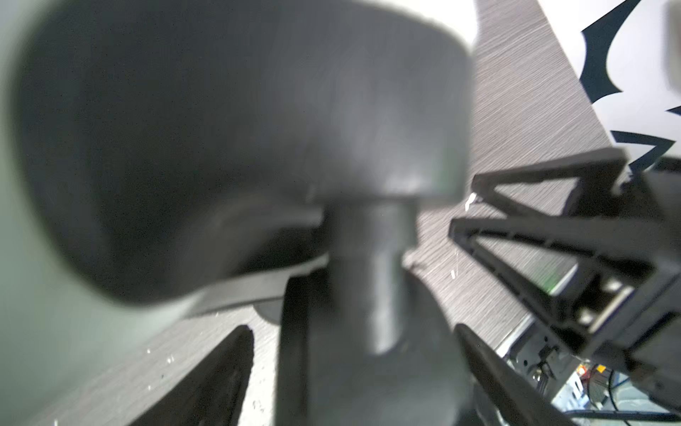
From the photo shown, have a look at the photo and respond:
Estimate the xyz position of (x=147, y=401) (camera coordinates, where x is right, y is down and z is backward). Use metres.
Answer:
(-0.160, 0.146, -0.189)

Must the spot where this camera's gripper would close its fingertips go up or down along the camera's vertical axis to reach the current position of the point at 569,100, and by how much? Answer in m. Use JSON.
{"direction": "up", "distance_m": 0.199}

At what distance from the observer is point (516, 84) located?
34.1 cm

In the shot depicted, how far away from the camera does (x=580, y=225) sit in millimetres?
103

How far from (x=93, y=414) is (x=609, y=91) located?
2.445 ft

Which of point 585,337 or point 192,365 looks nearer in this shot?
point 585,337

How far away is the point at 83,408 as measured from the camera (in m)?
0.179

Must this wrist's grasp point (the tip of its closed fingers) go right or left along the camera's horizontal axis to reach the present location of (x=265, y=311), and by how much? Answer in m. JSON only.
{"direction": "left", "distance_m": 0.074}

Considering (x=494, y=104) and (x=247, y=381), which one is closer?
(x=247, y=381)

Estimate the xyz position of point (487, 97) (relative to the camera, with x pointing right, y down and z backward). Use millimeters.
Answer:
(189, -135, -324)

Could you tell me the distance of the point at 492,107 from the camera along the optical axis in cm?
32.4

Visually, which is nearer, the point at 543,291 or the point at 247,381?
the point at 247,381

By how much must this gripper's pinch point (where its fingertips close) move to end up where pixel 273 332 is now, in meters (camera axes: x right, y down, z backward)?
(-0.067, 0.059, -0.125)

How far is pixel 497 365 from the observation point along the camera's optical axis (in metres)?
0.067

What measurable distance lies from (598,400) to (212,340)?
1.520ft

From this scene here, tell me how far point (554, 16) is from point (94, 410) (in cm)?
73.4

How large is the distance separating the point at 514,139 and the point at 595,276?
27.4cm

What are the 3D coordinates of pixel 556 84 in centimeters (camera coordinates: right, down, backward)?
(31.9, -17.0, -36.3)

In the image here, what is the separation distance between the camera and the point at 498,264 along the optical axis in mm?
134

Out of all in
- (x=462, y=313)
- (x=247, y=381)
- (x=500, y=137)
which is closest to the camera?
(x=247, y=381)

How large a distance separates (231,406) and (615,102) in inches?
24.67

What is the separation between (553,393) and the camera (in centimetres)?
27.5

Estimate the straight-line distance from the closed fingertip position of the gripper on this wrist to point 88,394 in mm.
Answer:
230

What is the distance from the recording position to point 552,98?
0.356m

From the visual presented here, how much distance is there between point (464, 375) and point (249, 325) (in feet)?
0.662

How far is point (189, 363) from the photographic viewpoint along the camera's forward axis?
199 mm

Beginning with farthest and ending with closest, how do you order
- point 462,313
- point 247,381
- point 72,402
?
point 462,313 > point 72,402 > point 247,381
